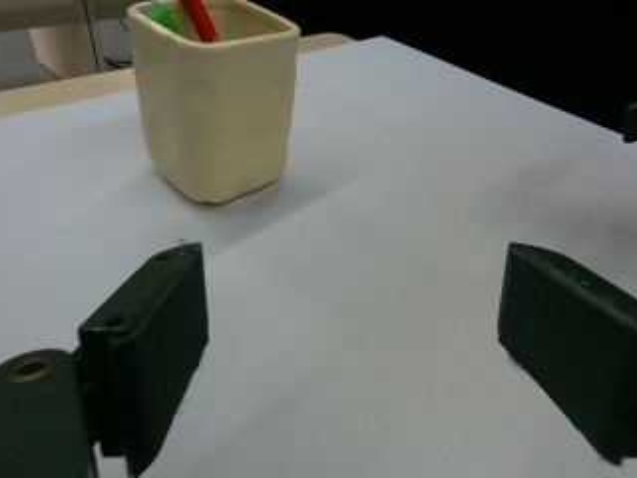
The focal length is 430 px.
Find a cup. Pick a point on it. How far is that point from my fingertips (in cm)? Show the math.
Where the fingertips would meet: pixel (354, 268), depth ≈ 11.4 cm
Cup: pixel (213, 86), depth ≈ 23.5 cm
Forward = object depth - fingertip depth = 23.5 - 11.4 = 12.1 cm
Right of the fingertips ≈ -6.6 cm
Down from the fingertips ≈ -9.1 cm
Total distance = √(forward² + right² + down²) = √(12.1² + (-6.6)² + (-9.1)²) = 16.5 cm
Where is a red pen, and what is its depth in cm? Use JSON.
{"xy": [202, 24], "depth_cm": 27.7}
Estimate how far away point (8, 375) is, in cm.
6.2
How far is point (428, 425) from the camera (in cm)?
20.3
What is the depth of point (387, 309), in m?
0.253
